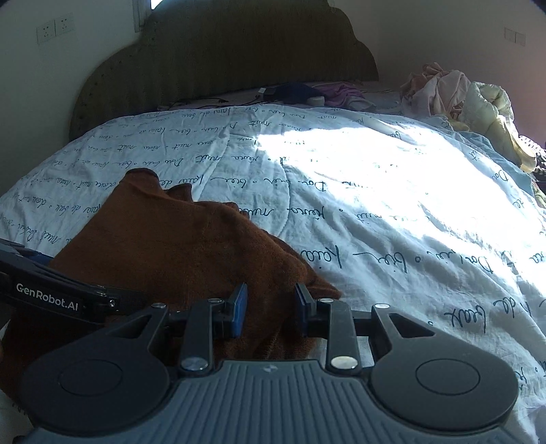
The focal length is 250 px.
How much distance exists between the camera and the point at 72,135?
77.5cm

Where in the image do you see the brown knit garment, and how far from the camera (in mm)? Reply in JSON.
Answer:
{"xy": [163, 246], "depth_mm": 188}

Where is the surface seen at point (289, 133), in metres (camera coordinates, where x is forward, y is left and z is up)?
(0.446, -0.035, 0.175)

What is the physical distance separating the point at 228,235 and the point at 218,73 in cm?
115.2

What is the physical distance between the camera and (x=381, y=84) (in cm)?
167.5

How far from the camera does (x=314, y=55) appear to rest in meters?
1.289

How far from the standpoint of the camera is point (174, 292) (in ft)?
0.520

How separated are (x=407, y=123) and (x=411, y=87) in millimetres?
479

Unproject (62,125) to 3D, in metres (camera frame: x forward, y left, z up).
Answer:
(0.751, 0.879, 0.437)

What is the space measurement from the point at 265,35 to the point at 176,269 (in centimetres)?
135.8

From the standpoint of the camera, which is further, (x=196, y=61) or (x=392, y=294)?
(x=196, y=61)

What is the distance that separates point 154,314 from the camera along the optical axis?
0.082m

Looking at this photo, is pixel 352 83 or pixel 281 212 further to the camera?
pixel 352 83

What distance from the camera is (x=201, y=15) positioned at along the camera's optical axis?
2.690ft

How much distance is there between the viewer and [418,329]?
7.0cm

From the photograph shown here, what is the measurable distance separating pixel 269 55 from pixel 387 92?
0.761 m

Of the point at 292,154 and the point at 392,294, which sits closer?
the point at 392,294

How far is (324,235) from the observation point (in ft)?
0.786
